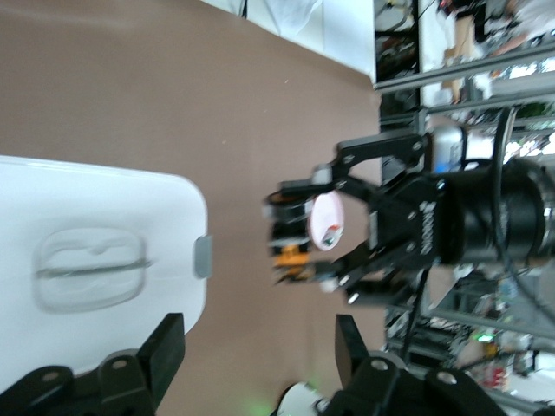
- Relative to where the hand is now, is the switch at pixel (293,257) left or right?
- Right.
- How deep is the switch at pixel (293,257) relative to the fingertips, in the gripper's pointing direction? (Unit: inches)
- 4.7in.
